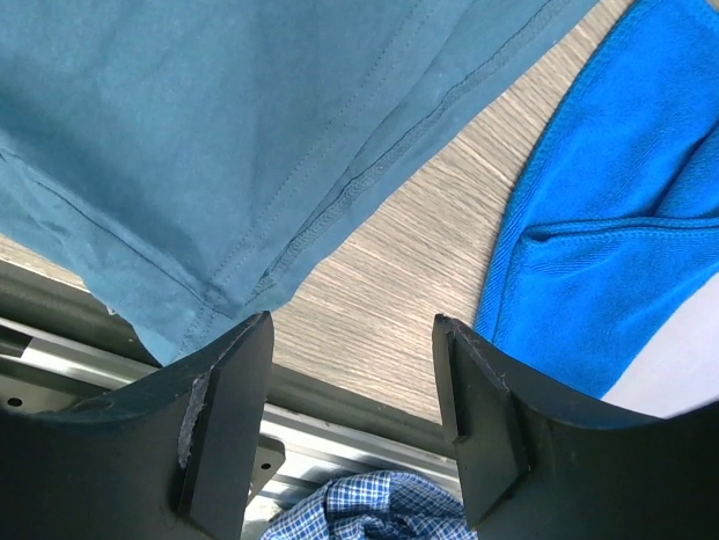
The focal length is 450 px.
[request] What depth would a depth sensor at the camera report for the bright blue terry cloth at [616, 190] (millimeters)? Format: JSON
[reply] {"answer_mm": 235}
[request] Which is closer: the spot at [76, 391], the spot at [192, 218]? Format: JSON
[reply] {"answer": "spot at [192, 218]"}
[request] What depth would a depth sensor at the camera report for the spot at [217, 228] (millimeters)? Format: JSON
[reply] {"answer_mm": 202}
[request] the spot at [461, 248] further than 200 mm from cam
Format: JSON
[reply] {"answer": true}
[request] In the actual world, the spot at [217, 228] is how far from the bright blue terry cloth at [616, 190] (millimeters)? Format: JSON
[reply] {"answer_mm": 203}
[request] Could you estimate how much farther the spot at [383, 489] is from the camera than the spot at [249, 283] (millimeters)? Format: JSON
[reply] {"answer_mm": 86}
